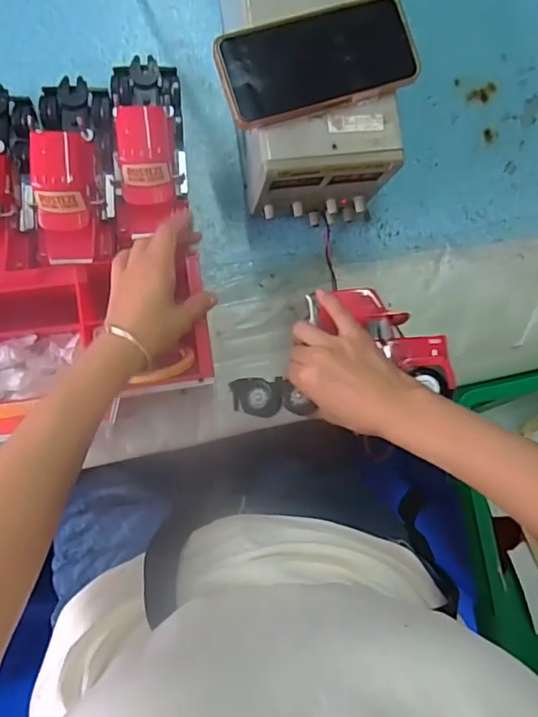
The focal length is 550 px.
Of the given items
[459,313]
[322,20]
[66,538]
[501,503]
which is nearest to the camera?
[501,503]

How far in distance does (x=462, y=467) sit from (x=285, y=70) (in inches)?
13.62

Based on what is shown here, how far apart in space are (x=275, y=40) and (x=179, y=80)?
192 mm

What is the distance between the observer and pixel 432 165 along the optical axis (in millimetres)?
639

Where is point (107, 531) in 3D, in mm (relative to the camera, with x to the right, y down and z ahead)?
(-152, 163, 517)

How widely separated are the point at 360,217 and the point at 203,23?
280 mm

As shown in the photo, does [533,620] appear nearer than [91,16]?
No

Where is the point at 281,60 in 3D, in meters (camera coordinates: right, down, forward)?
(0.010, -0.246, 0.446)

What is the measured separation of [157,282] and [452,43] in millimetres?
492

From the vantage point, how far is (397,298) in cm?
62.3

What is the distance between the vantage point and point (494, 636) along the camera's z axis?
0.59 m

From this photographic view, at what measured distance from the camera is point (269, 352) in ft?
1.99

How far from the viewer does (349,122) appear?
0.47 meters

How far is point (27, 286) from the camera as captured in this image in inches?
19.73

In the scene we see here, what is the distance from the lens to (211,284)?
1.979ft

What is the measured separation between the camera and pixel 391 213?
2.073 feet

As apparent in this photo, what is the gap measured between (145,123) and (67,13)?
0.21 m

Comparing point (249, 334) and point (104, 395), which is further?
point (249, 334)

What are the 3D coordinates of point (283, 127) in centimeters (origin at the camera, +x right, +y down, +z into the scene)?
(1.3, -19.7, 46.2)

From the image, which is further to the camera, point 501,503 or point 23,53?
point 23,53

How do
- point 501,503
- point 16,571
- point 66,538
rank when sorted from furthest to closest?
point 66,538 → point 501,503 → point 16,571

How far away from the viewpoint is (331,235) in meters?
0.62

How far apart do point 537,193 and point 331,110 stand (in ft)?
1.09
